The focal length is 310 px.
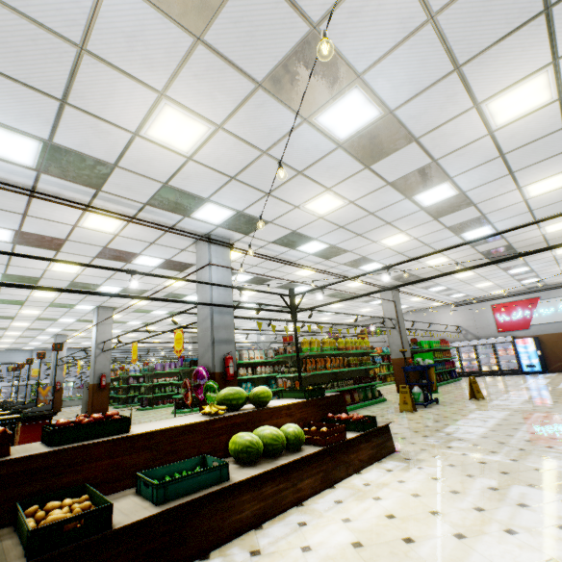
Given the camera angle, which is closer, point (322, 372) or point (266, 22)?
point (266, 22)

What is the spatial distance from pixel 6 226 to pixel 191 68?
232 inches

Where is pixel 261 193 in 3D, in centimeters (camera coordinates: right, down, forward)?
(-42, -178, 635)

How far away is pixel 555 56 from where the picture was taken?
404cm

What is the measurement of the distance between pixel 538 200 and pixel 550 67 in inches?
185

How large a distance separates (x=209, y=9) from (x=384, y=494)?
555 centimetres

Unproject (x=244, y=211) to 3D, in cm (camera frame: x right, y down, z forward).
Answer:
(-82, -156, 696)

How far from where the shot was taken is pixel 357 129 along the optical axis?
4.89 metres

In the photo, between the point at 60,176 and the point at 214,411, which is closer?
the point at 214,411

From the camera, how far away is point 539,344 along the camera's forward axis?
1861 cm

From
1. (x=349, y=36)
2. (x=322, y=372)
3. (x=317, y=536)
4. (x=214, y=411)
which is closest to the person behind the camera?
(x=317, y=536)

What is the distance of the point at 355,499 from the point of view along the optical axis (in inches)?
137

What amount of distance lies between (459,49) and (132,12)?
366cm

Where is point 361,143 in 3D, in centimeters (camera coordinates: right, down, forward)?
(132, -227, 522)

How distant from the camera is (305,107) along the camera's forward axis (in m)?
4.38

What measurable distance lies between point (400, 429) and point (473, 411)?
9.50 feet

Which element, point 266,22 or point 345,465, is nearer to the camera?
point 266,22

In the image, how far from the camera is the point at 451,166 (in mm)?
6081

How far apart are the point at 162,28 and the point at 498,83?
431 cm

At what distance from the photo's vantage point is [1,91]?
367cm

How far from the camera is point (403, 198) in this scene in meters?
7.12

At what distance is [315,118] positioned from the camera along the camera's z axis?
4596mm

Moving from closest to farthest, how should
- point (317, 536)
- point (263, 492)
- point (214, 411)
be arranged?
point (317, 536), point (263, 492), point (214, 411)
